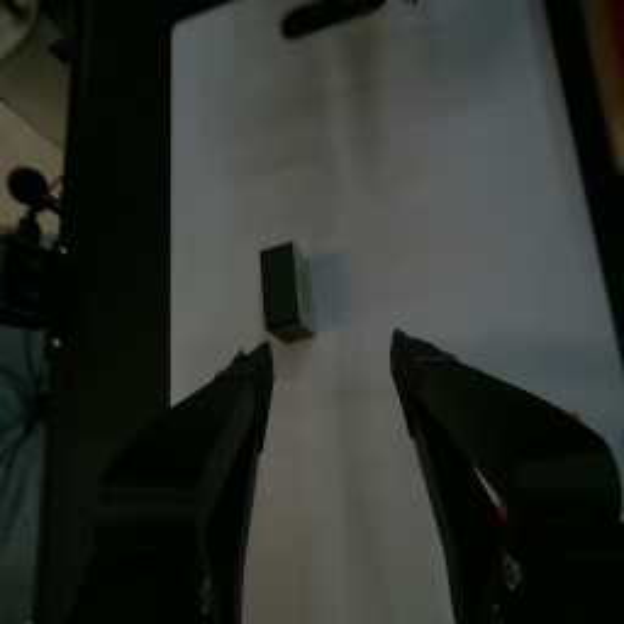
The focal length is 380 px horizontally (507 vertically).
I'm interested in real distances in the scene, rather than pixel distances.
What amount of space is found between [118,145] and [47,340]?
12.6 centimetres

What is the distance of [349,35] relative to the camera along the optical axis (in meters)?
0.27

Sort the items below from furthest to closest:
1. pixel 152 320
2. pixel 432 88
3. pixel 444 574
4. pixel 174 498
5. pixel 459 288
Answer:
pixel 152 320 > pixel 432 88 > pixel 459 288 > pixel 444 574 > pixel 174 498

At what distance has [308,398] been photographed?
0.773 ft

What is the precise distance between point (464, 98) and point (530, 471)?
0.22m

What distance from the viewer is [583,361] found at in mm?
203

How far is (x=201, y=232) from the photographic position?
0.27m

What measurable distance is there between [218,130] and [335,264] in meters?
0.12

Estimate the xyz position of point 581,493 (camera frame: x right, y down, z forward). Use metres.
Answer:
(0.050, 0.025, 0.071)

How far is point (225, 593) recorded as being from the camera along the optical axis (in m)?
0.10

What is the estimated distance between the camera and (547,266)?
0.21 m

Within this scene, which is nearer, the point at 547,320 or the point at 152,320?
the point at 547,320

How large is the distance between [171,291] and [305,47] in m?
0.17

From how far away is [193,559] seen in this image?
0.07 m

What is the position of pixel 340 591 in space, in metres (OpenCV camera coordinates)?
(0.015, 0.117, 0.214)

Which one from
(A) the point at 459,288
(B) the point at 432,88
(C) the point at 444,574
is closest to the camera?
(C) the point at 444,574

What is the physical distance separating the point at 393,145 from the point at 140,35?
23.3 centimetres

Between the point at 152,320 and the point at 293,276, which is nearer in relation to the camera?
the point at 293,276

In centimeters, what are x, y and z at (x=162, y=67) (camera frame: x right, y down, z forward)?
(-12.4, -15.1, 30.9)

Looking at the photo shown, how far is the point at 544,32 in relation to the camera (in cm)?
23.8

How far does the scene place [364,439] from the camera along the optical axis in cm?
22.4

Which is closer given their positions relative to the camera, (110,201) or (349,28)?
(349,28)

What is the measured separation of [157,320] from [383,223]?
0.17 m
